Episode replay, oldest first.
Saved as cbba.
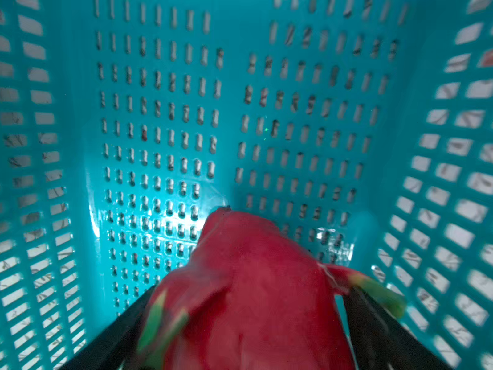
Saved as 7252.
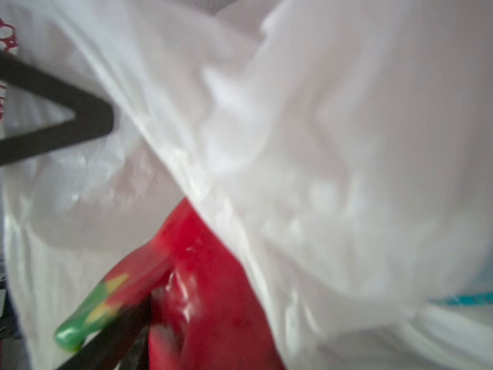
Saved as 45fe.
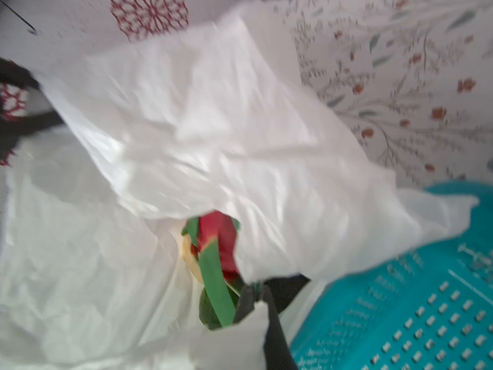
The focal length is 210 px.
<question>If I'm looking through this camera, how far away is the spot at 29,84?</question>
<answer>14.0 cm</answer>
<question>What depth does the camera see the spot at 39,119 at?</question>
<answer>14.4 cm</answer>
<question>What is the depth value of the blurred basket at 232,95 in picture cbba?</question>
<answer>12.1 cm</answer>
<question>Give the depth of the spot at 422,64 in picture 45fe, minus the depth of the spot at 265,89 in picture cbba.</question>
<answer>14.1 cm</answer>
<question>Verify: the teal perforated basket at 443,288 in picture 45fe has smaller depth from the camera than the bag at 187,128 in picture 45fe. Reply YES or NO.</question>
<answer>NO</answer>
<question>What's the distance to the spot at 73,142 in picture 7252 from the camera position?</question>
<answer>9.9 cm</answer>
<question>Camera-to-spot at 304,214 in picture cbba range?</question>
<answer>13.5 cm</answer>
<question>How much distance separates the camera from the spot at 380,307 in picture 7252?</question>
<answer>8.6 cm</answer>
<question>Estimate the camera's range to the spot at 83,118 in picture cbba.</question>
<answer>13.6 cm</answer>
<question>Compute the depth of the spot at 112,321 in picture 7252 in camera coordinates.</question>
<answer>7.1 cm</answer>
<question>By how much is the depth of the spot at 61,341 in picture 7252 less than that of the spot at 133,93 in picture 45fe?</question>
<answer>5.9 cm</answer>
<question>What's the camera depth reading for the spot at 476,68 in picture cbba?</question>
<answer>7.8 cm</answer>
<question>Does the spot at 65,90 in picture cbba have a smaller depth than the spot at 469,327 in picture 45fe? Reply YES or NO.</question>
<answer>YES</answer>
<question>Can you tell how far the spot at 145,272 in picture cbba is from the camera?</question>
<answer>16.9 cm</answer>
